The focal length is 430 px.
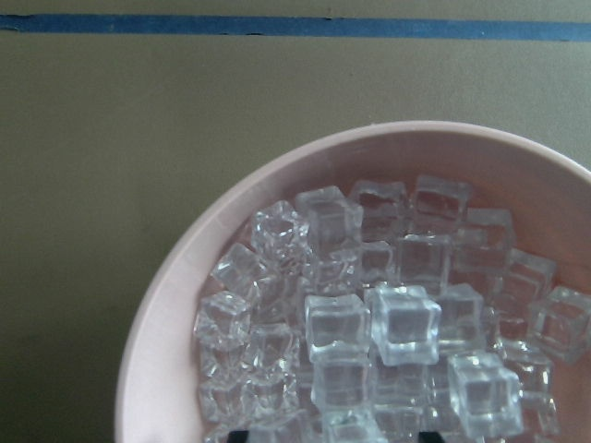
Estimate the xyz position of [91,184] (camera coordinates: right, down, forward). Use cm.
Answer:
(-11.2, -2.0, 23.4)

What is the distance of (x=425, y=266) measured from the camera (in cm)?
18.8

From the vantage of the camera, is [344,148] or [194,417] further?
[194,417]

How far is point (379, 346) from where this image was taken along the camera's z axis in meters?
0.18

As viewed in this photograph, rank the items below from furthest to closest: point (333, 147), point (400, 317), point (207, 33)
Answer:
point (207, 33) → point (400, 317) → point (333, 147)

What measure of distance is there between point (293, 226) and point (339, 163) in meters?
0.04

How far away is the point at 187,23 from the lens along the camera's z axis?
0.761 feet

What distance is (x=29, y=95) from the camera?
23.1cm

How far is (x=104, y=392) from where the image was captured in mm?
239

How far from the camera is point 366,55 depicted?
23.5cm

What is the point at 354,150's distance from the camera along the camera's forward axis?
0.493 feet

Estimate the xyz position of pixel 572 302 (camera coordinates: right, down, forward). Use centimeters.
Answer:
(11.8, 3.5, 18.2)

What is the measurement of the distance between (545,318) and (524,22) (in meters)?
0.16

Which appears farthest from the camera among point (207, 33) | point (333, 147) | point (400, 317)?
point (207, 33)

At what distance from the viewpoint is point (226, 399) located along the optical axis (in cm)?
19.2

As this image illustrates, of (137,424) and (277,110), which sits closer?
(137,424)

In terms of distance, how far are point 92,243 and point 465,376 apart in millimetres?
198

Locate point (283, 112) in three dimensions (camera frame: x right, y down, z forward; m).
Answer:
(-0.007, -0.060, 0.235)

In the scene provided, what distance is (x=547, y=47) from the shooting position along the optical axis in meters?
0.24

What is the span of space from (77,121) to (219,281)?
127mm

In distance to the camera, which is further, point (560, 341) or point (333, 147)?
point (560, 341)

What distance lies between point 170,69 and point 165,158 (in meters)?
0.05

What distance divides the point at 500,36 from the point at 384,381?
0.638 ft
